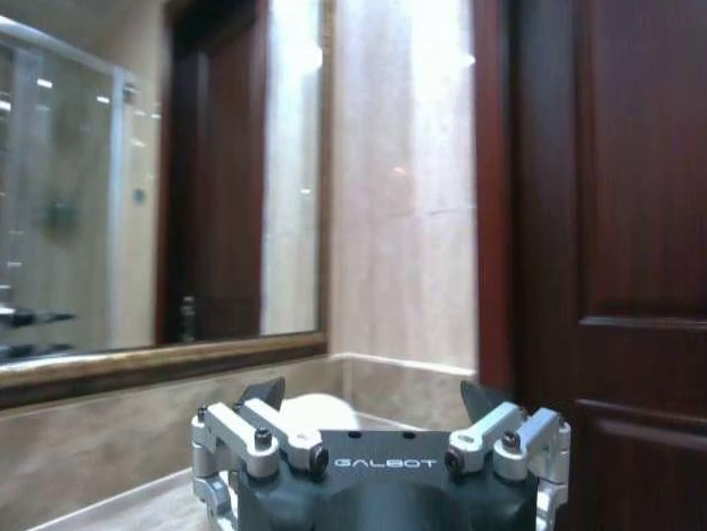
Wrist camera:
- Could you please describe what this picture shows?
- It shows a black and silver robot gripper marked GALBOT in a bathroom, with a framed mirror above a counter on the left, light-coloured wall tiles, and a dark reddish-brown wooden door on the right.
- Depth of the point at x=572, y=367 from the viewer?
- Approx. 768 millimetres
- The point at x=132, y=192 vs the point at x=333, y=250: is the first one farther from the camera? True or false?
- True
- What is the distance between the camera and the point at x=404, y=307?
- Approx. 902 millimetres
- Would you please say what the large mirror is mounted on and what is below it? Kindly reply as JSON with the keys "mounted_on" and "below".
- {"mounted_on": "wall", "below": "countertop"}
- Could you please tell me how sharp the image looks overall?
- The image is somewhat soft and blurry, especially in the background, while the gripper's printed lettering is still readable.
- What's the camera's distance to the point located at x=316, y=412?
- Approx. 619 millimetres
